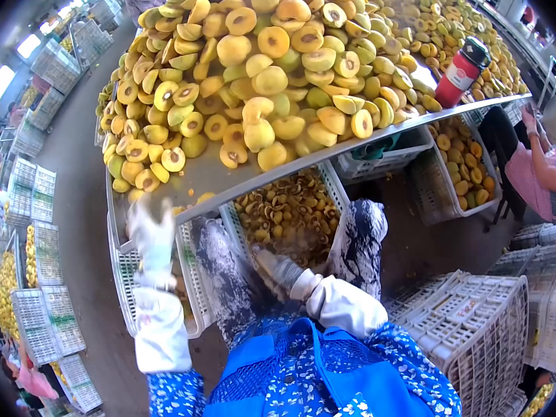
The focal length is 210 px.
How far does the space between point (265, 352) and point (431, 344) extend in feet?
1.263

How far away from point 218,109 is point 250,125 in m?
0.173

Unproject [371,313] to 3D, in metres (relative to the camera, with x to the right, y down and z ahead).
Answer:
(0.168, 0.188, 0.324)

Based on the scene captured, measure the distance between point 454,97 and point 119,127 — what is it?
38.71 inches

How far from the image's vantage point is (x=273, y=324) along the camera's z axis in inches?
16.10

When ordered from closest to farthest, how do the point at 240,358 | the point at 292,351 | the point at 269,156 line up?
the point at 240,358 < the point at 292,351 < the point at 269,156

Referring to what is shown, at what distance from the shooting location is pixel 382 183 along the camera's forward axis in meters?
0.847

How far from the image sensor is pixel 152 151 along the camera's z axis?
1.509 feet

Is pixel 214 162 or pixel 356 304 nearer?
pixel 356 304

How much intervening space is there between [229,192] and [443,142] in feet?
2.527

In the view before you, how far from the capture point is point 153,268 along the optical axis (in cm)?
29.5

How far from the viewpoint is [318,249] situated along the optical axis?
25.09 inches

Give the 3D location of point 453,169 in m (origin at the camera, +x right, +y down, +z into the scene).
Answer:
(0.627, -0.147, 0.566)

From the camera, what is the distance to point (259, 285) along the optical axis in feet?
1.627

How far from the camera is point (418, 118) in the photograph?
0.419 metres

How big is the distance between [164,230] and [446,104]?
75.4cm

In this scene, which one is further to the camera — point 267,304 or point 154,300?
point 267,304

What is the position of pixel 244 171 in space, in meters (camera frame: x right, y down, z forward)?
(-0.082, -0.089, 0.513)

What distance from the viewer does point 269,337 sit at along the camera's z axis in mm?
272

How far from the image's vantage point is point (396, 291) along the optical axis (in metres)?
0.716

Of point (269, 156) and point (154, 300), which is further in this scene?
point (269, 156)

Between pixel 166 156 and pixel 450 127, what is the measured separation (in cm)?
102.3

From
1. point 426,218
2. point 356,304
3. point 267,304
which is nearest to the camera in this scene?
point 356,304
